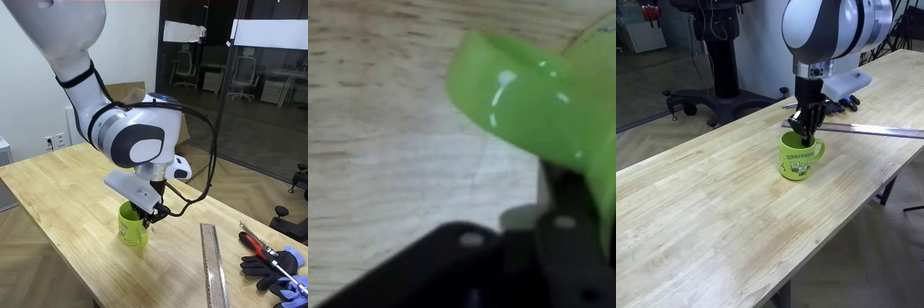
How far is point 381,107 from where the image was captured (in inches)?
8.84

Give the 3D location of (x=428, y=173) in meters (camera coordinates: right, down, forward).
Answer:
(-0.012, 0.007, 0.235)

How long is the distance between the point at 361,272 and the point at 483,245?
13.6 cm

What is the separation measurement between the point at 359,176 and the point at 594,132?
0.341ft

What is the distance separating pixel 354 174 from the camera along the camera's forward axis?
232 mm

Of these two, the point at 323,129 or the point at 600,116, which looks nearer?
the point at 600,116

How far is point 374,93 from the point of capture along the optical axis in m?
0.22

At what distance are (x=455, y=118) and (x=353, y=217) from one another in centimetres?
5.1

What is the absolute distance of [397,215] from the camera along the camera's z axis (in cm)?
23.9

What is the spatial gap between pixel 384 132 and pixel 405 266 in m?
0.12

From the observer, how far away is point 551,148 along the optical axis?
158mm

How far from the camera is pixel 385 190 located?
0.24m

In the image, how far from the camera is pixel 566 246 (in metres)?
0.12

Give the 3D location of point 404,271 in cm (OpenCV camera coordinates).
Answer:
(-1.0, 1.9, 11.2)

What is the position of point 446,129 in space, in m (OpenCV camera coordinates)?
(-0.005, -0.008, 0.229)

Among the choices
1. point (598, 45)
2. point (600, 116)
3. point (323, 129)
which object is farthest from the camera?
point (323, 129)

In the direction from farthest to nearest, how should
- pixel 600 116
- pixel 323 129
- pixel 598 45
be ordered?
pixel 323 129 > pixel 598 45 > pixel 600 116

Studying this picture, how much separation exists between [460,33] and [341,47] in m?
0.04

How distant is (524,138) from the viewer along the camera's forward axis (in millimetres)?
161

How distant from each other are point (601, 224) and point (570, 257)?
0.02 m

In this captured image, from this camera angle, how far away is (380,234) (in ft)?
0.79

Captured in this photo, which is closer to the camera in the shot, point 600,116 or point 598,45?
point 600,116
